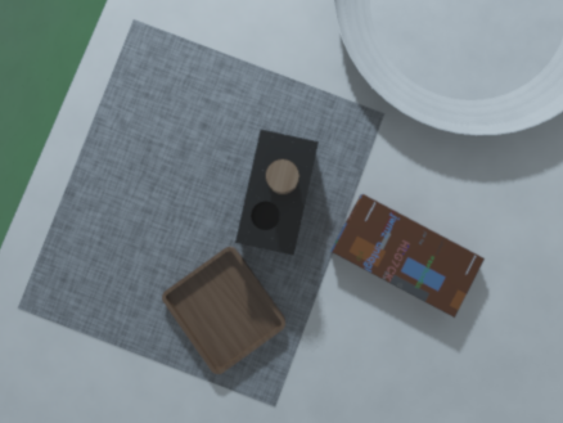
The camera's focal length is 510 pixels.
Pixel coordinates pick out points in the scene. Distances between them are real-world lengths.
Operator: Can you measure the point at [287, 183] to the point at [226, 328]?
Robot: 165 millimetres
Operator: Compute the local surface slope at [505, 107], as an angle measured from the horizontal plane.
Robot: 25°
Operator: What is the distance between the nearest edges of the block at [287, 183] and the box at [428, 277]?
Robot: 34 millimetres
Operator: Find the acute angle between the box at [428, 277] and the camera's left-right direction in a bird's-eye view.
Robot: 28°
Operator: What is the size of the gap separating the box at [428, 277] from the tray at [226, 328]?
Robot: 72 millimetres
